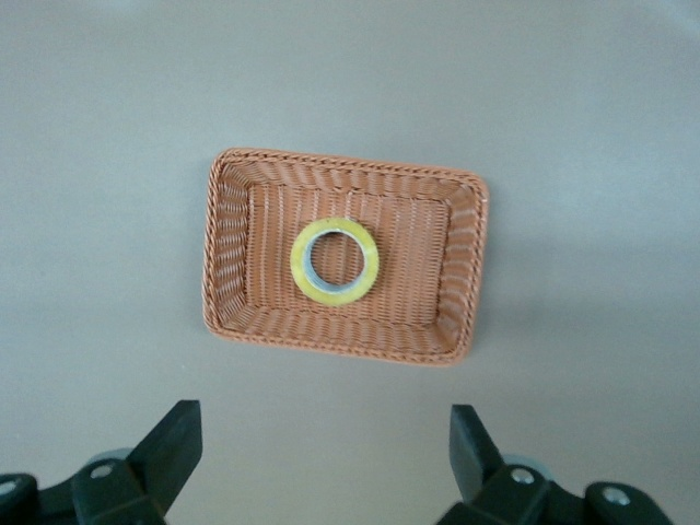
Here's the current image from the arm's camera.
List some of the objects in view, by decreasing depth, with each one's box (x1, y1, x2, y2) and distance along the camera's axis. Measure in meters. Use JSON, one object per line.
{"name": "brown wicker basket", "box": [203, 149, 488, 365], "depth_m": 0.573}
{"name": "yellow tape roll", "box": [290, 218, 380, 306], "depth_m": 0.550}

